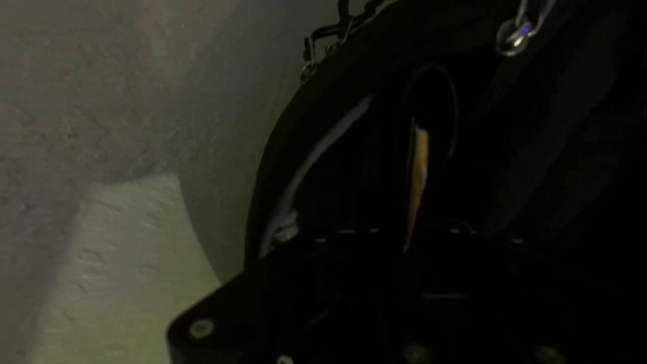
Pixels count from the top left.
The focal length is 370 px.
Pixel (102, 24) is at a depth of 156mm.
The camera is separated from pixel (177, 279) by 168mm.
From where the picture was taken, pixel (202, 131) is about 183mm away.
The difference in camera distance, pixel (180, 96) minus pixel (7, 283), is 50mm.
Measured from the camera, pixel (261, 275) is 100mm away.
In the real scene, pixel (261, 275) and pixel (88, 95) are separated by 110mm, point to point.
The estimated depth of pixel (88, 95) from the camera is 150mm.
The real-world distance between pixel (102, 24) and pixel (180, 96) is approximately 41mm.
